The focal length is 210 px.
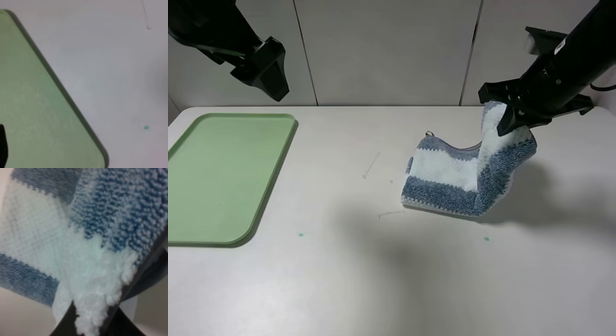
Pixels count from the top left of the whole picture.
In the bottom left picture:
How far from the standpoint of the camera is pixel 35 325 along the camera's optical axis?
293 millimetres

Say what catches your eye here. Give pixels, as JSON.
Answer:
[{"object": "terry cloth", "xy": [90, 238]}]

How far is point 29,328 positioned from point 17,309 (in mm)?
31

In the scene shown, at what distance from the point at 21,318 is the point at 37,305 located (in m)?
0.028

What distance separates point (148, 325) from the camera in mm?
271

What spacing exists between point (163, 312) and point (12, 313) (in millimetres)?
202

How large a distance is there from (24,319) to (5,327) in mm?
32

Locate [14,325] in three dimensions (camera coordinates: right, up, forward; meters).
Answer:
(-0.097, -0.103, 0.299)

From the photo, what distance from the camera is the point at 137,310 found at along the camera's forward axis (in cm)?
27.3

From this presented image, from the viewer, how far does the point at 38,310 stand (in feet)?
0.961

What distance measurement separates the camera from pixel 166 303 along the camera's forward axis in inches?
10.51

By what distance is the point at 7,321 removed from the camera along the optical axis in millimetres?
302

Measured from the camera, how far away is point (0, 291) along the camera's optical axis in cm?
30.6

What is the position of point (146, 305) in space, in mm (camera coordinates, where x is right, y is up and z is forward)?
(80, -68, 271)

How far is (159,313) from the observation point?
269 mm
